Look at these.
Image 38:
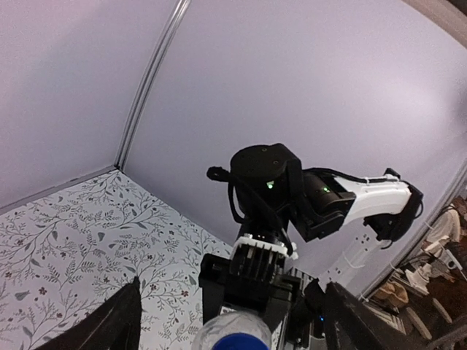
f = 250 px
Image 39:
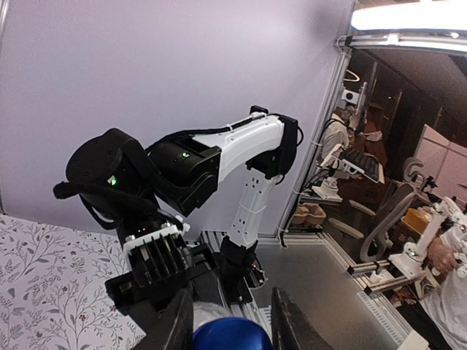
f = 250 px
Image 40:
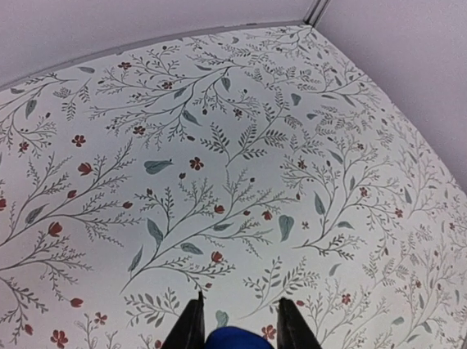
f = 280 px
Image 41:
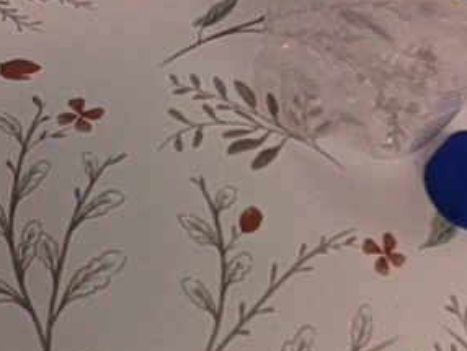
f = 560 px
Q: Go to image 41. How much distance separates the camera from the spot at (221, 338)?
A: 12.6 centimeters
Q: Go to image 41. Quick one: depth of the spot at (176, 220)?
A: 14.0 centimeters
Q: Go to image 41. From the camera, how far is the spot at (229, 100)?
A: 16.6 centimeters
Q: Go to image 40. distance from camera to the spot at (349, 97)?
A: 49.6 centimeters
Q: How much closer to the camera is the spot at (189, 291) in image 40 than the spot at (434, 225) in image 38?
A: 34.9 centimeters
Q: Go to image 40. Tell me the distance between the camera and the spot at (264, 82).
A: 43.7 centimeters
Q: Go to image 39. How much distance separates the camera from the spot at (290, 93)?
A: 71.0 centimeters
